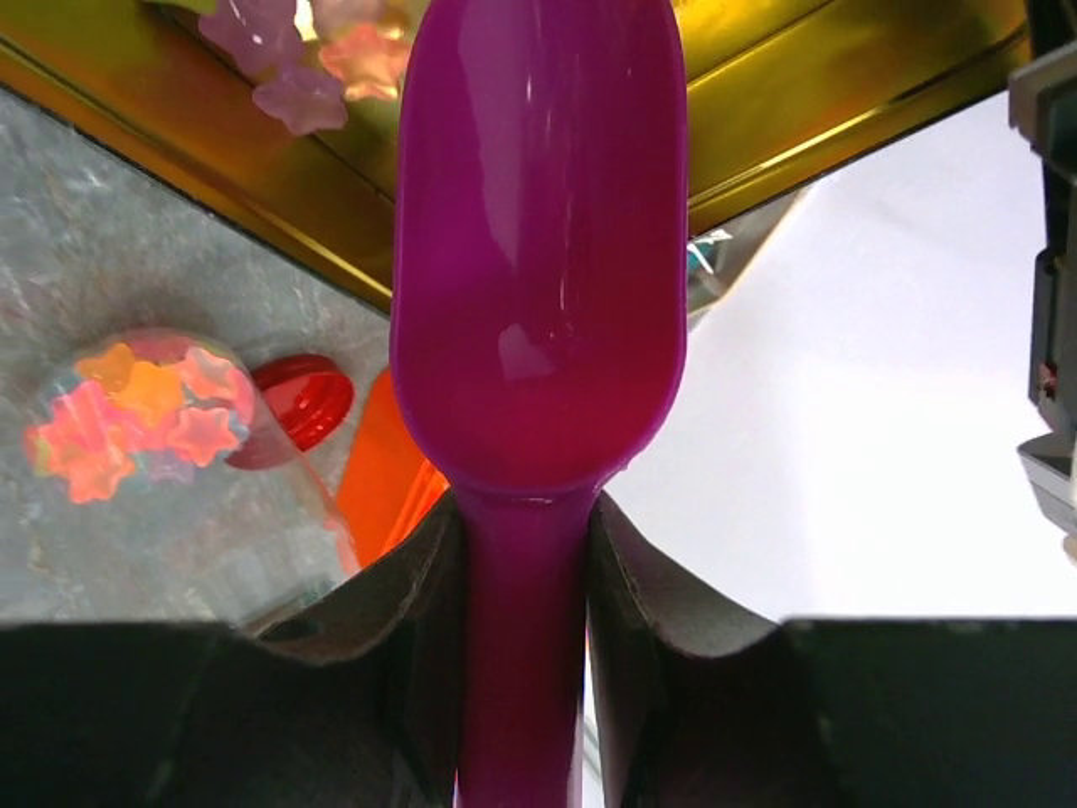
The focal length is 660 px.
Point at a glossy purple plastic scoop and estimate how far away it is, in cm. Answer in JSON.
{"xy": [541, 278], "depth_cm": 10.9}
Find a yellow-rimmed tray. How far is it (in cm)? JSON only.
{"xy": [801, 85], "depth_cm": 15.7}
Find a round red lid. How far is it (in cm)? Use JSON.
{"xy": [305, 388], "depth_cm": 29.3}
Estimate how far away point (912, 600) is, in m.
0.58
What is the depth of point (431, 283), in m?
0.11
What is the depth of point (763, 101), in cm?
16.1
